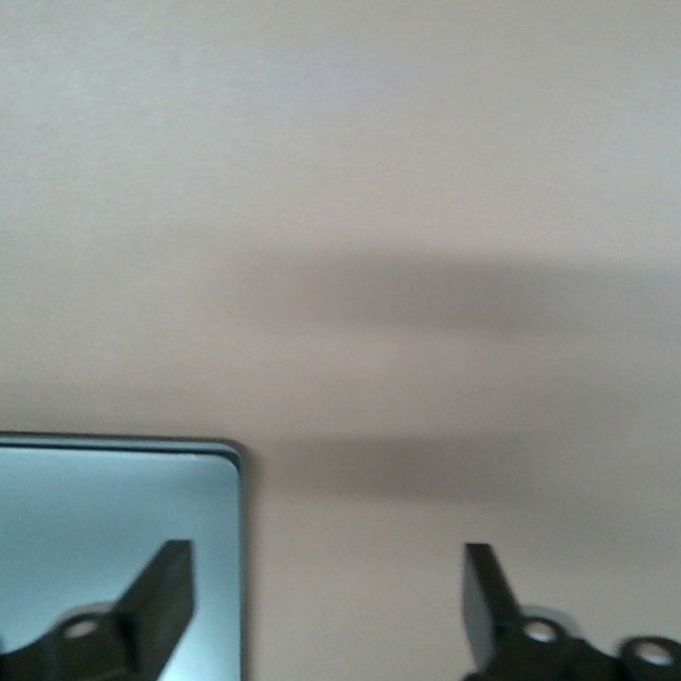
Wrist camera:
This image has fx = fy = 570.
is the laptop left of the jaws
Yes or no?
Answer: Yes.
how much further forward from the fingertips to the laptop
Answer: Around 101 mm.
